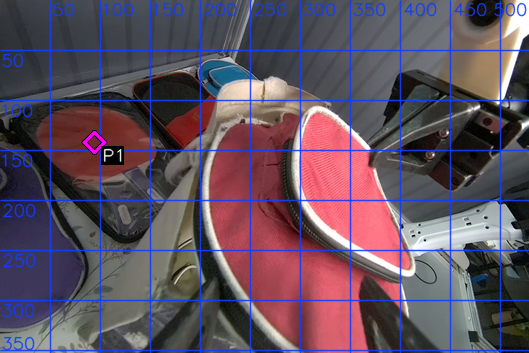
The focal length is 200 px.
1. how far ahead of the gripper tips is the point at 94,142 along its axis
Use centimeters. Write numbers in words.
twenty-eight centimetres
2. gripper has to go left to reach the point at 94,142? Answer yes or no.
yes
